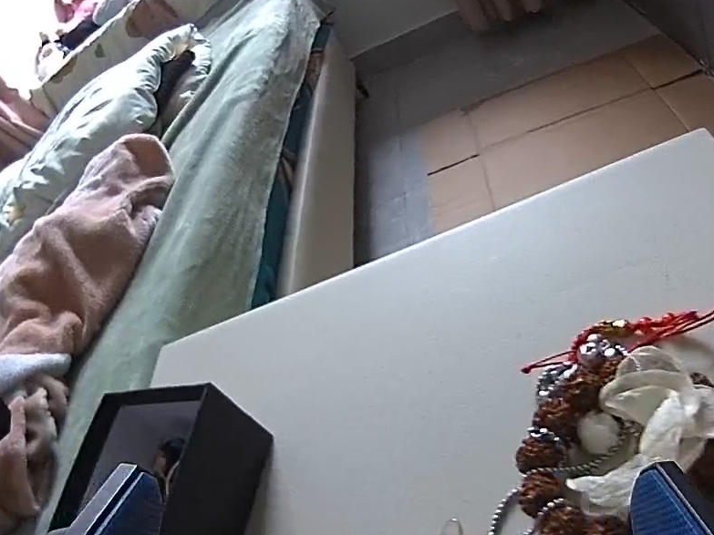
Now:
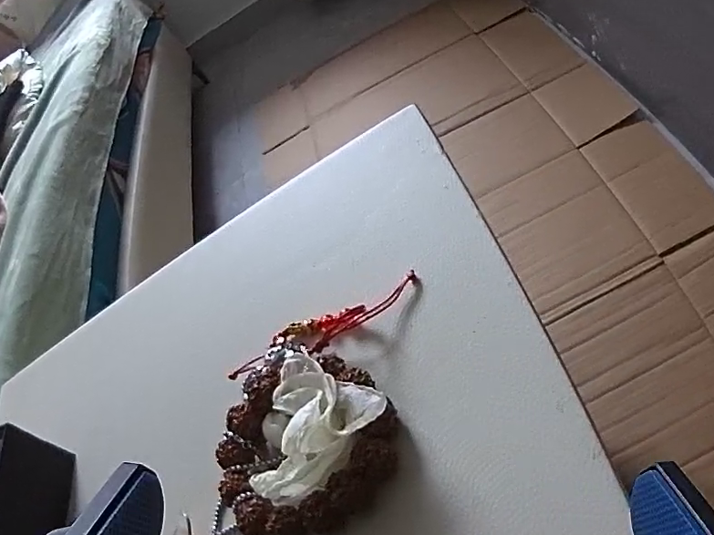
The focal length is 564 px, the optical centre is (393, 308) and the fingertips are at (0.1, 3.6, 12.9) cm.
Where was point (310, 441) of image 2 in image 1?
[677, 442]
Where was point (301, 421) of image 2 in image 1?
[670, 415]
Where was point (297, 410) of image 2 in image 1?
[657, 406]
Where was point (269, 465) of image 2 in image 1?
[581, 470]
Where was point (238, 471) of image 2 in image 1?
[548, 474]
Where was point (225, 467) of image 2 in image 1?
[530, 468]
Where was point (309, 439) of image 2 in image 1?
[679, 437]
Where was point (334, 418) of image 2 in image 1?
[693, 421]
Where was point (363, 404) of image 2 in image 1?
out of view
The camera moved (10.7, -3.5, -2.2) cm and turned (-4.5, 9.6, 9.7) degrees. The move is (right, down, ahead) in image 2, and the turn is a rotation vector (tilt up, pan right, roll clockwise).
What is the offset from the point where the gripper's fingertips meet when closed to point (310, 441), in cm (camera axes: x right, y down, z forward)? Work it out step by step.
Match in image 1: (677, 442)
Lens distortion: too large to triangulate
Depth ≈ 21.7 cm
Right of the camera ≈ -3.3 cm
Down from the camera ≈ 5.3 cm
Offset = (right, down, depth) − fingertips = (-3.3, 5.3, 21.7) − (0.1, 3.6, 12.9) = (-3.4, 1.7, 8.8) cm
Between the fingers? no
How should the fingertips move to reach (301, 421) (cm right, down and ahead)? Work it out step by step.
Match in image 1: (670, 415)
Lens distortion: too large to triangulate
Depth ≈ 21.7 cm
Right of the camera = (x − centre x) × depth / focal length = (301 − 393) × 21.7 / 564 = -3.5 cm
Down from the camera = (y − centre y) × depth / focal length = (421 − 308) × 21.7 / 564 = 4.3 cm
Offset = (right, down, depth) − fingertips = (-3.5, 4.3, 21.7) − (0.1, 3.6, 12.9) = (-3.6, 0.7, 8.8) cm
Between the fingers? no
